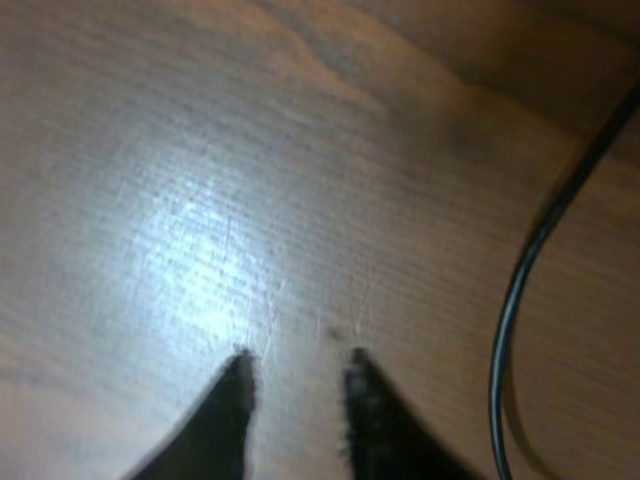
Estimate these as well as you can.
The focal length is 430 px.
Input: Going by depth from the camera, is the point at (x=279, y=72) the nearer one relative to the point at (x=84, y=247)?
Output: Yes
Input: Going by depth from the camera, is the point at (x=262, y=147) the nearer one relative to the point at (x=611, y=462)?
Output: Yes
Input: does the point at (x=419, y=283) exceed 40 cm in distance from the camera
Output: No
Input: Could you work out the distance between the point at (x=583, y=288) and the point at (x=84, y=247)? [cm]
Output: 19.5
Input: Please estimate how far the point at (x=611, y=462) lies from the point at (x=419, y=283). [cm]
Output: 11.5
Input: How far is the point at (x=583, y=288) from where the picture was taken? [cm]
Output: 16.3
Input: Range to the point at (x=614, y=330)? [cm]
Output: 16.7
